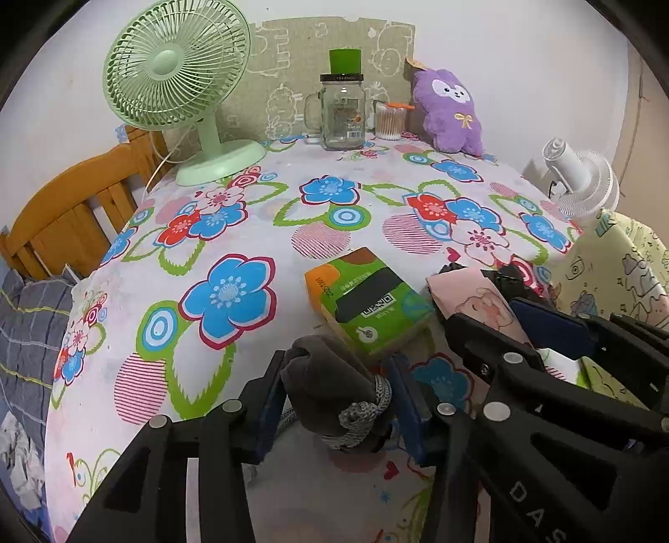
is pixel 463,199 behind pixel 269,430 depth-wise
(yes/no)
yes
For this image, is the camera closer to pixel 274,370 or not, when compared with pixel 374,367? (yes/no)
yes
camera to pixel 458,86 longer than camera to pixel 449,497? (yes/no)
yes
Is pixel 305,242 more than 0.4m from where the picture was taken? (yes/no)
no
